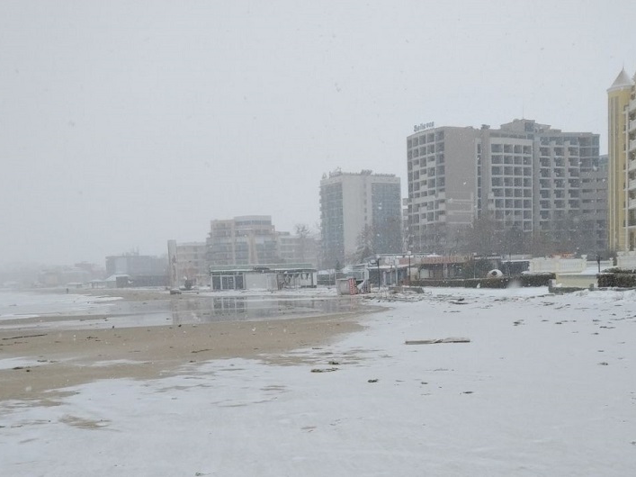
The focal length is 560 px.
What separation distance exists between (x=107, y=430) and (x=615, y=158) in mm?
70491

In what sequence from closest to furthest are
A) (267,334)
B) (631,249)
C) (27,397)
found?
(27,397) → (267,334) → (631,249)

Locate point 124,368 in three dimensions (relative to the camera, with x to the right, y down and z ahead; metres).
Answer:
(-4.74, 3.19, 13.73)

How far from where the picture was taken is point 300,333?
69.7 feet

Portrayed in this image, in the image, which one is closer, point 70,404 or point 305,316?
point 70,404

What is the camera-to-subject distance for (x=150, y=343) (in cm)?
1986

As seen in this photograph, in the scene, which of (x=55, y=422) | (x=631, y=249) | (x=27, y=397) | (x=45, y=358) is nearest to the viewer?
(x=55, y=422)

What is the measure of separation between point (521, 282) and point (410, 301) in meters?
9.18

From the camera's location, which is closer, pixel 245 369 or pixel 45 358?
pixel 245 369

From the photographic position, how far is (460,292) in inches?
1708

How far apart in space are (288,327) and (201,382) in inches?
533

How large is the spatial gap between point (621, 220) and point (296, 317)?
47.9 m

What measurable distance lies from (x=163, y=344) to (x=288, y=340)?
4.40m

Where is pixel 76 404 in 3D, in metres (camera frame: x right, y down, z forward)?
(-4.03, 2.77, 9.34)

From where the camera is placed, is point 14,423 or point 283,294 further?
point 283,294

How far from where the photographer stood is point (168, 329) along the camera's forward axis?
83.5 feet

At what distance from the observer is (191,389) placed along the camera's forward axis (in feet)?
33.7

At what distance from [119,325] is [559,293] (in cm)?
2499

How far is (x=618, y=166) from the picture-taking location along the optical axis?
65240 mm

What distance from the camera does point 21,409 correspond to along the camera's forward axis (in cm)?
913

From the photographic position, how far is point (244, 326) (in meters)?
25.8

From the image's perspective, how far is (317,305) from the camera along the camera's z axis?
41157mm

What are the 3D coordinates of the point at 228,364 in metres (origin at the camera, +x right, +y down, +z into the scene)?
(-2.15, 3.03, 13.51)
